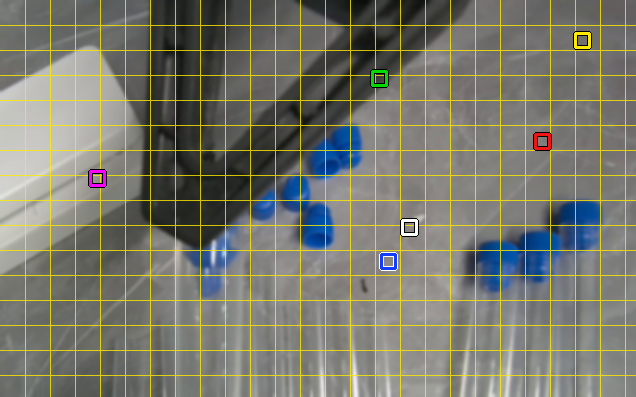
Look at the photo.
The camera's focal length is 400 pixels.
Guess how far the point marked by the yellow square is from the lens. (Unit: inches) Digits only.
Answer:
11
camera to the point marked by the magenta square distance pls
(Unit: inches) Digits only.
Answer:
8
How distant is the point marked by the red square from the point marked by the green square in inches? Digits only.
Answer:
8
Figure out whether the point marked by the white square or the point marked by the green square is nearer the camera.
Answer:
point marked by the green square
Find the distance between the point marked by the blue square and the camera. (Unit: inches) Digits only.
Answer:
9
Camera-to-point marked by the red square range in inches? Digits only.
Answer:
10
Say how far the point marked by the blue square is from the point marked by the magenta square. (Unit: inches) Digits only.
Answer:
6
